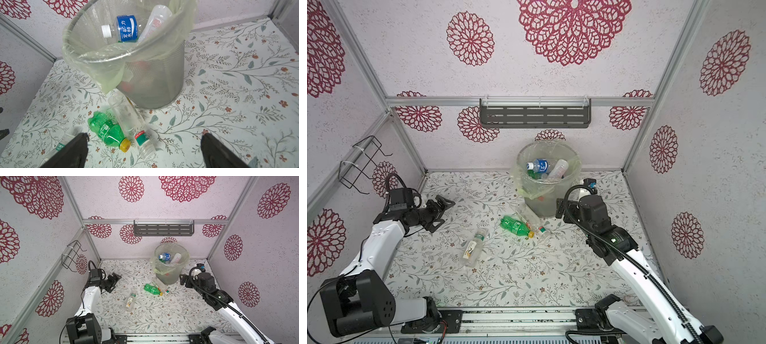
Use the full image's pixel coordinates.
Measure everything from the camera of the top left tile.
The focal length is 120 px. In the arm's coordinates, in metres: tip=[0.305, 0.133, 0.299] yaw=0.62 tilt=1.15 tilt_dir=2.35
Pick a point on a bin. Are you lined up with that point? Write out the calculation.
Bin: at (160, 79)
Going straight down, the gripper lands at: (181, 159)
Gap right in the image ≈ -0.003 m
Gap up in the image ≈ 0.130 m
Image right, in the arm's axes = (cos(yaw), sin(yaw)) = (cos(0.62), sin(0.62)) = (0.814, 0.581)
Image up, in the arm's axes = (-sin(yaw), cos(yaw)) = (-0.581, 0.814)
Move = gap right * image right + gap up * image up = -0.003 * (0.814, 0.581) + 0.130 * (-0.581, 0.814) = (-0.078, 0.104) m
New position = tip + move = (0.305, 0.133) + (-0.078, 0.104) = (0.227, 0.237) m
Length of the move = sqrt((-0.078)^2 + 0.104^2) = 0.130 m
Lined up (within 0.02 m)? 0.130 >= 0.02, so no
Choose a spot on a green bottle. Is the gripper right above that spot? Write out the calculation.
Green bottle: at (108, 133)
Going straight down, the gripper lands at: (181, 159)
Gap right in the image ≈ -0.189 m
Gap up in the image ≈ 0.061 m
Image right, in the arm's axes = (cos(yaw), sin(yaw)) = (cos(0.62), sin(0.62)) = (0.814, 0.581)
Image up, in the arm's axes = (-sin(yaw), cos(yaw)) = (-0.581, 0.814)
Move = gap right * image right + gap up * image up = -0.189 * (0.814, 0.581) + 0.061 * (-0.581, 0.814) = (-0.189, -0.060) m
New position = tip + move = (0.305, 0.133) + (-0.189, -0.060) = (0.116, 0.073) m
Length of the move = sqrt((-0.189)^2 + (-0.060)^2) = 0.198 m
Lined up (within 0.02 m)? 0.198 >= 0.02, so no
